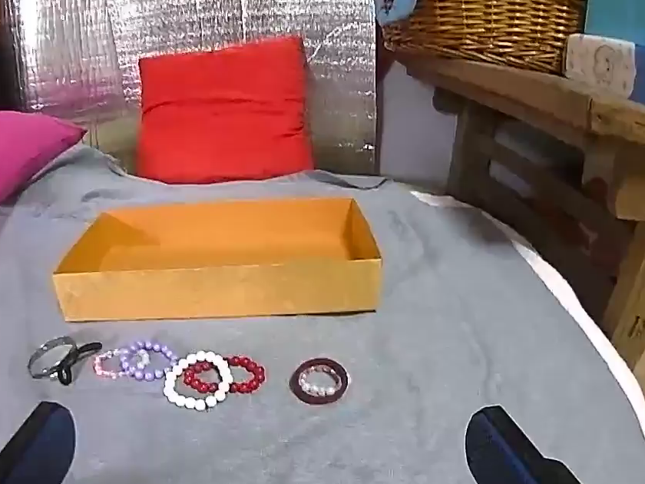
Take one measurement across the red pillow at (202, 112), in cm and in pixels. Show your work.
Real size ≈ 39.4 cm
Edges: (141, 117), (305, 105)
Size in the image = √((305 − 141)² + (117 − 105)²) = 164 px
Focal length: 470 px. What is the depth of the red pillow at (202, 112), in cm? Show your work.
Distance = focal length × real size / size in the image = 470 × 39.4 / 164 = 112.9 cm
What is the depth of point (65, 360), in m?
0.45
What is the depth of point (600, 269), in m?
0.71
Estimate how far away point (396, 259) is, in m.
0.60
